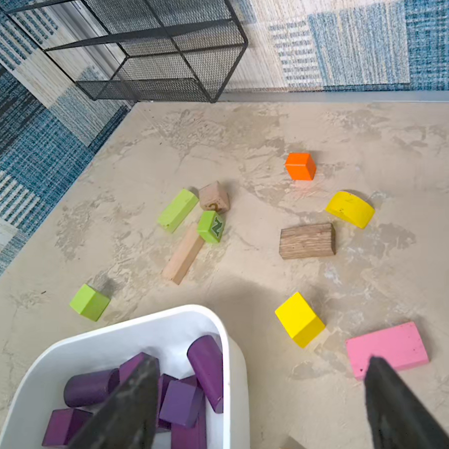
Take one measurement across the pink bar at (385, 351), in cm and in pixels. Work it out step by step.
Physical span ≈ 6.1 cm
Edges: (350, 362), (422, 341)
Span in the image = √((422 - 350)² + (362 - 341)²) = 75 px
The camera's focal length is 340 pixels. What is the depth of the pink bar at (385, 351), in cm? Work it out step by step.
Depth = focal length × physical span / span in the image = 340 × 6.1 / 75 = 27.7 cm
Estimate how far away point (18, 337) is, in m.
0.49
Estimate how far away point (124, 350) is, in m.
0.38
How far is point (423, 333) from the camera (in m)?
0.29
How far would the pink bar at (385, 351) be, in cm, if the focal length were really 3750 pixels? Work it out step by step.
Depth = focal length × physical span / span in the image = 3750 × 6.1 / 75 = 305.0 cm
